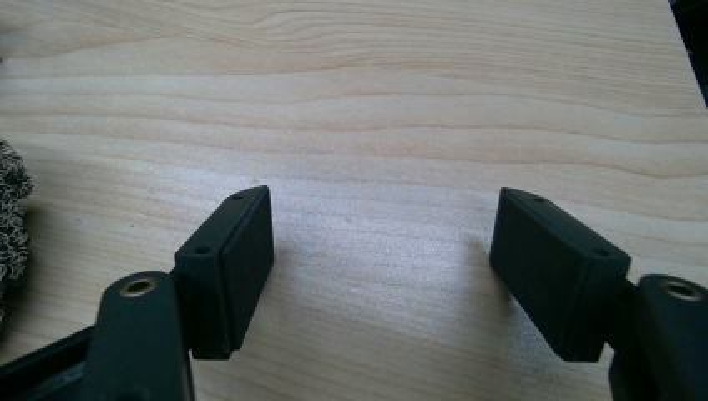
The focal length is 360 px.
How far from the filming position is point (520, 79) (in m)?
0.142

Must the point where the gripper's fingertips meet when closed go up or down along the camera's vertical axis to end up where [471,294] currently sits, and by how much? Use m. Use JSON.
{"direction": "down", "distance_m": 0.020}

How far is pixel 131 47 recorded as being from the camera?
148 mm

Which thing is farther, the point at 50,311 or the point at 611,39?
the point at 611,39

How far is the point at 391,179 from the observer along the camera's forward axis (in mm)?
119

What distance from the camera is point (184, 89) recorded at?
0.450ft

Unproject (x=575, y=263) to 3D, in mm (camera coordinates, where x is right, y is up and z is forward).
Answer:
(40, -11, 65)

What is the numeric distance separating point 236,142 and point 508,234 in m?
0.091

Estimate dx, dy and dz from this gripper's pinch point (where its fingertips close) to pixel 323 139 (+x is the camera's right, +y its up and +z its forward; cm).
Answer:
(-1.9, 2.8, 1.4)

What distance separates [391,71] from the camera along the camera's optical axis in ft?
0.469

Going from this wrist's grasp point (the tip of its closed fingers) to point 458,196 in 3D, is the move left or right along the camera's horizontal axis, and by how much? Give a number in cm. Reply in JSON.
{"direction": "right", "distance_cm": 2.5}

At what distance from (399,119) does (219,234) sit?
0.274 ft

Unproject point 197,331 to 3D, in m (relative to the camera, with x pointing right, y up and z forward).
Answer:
(-0.028, -0.024, 0.066)

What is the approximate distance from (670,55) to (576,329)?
0.150 m

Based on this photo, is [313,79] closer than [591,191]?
No

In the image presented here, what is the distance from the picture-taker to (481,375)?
9.0 cm

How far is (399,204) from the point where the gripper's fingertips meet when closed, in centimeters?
0.8

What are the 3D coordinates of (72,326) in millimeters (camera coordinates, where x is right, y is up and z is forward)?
(-75, -34, 96)

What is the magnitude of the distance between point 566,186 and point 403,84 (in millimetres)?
68

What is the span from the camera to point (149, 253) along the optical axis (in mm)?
106

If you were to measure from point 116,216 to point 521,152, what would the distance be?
0.439 ft

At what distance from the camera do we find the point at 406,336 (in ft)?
0.311

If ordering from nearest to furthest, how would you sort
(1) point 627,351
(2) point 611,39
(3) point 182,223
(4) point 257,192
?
(1) point 627,351 → (4) point 257,192 → (3) point 182,223 → (2) point 611,39

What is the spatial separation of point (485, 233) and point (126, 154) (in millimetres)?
121

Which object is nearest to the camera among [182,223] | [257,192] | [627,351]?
[627,351]

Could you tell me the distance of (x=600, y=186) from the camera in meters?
0.119
